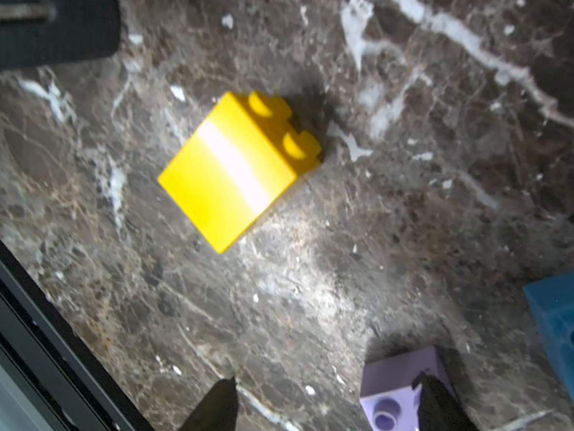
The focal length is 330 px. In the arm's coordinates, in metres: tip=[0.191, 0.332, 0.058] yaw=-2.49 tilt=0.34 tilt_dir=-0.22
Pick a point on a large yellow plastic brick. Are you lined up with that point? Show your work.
Large yellow plastic brick: pixel (244, 156)
Going straight down, the gripper lands at: (348, 312)
Offset right in the image ≈ -0.029 m
Offset up in the image ≈ 0.062 m
Image right, in the arm's axes = (cos(yaw), sin(yaw)) = (cos(-2.49), sin(-2.49)) = (-0.795, -0.606)
Image up, in the arm's axes = (-sin(yaw), cos(yaw)) = (0.606, -0.795)
Move = offset right · image right + offset up · image up = -0.029 · (-0.795, -0.606) + 0.062 · (0.606, -0.795) = (0.061, -0.032) m
Target = tip + move = (0.191, 0.332) + (0.061, -0.032) = (0.252, 0.300) m
Length of the move = √(0.061² + (-0.032)²) = 0.069 m
Lined up (within 0.02 m)? 0.069 ≥ 0.02, so no
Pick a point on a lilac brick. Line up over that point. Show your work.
Lilac brick: pixel (389, 401)
Going straight down, the gripper lands at: (348, 312)
Offset right in the image ≈ 0.019 m
Offset up in the image ≈ -0.022 m
Image right, in the arm's axes = (cos(yaw), sin(yaw)) = (cos(-2.49), sin(-2.49)) = (-0.795, -0.606)
Image up, in the arm's axes = (-sin(yaw), cos(yaw)) = (0.606, -0.795)
Move = offset right · image right + offset up · image up = 0.019 · (-0.795, -0.606) + (-0.022) · (0.606, -0.795) = (-0.028, 0.006) m
Target = tip + move = (0.191, 0.332) + (-0.028, 0.006) = (0.163, 0.338) m
Length of the move = √((-0.028)² + 0.006²) = 0.029 m
Lined up to begin with (within 0.02 m)? 0.029 ≥ 0.02, so no
